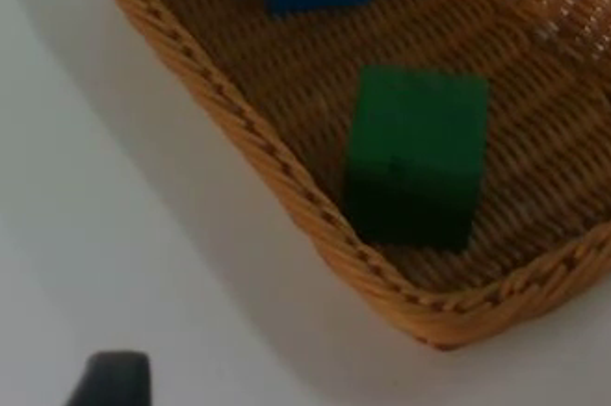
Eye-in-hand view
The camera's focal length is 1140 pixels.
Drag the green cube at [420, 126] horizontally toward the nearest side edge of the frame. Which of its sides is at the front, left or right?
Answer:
right
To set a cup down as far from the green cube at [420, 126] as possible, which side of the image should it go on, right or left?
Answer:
left
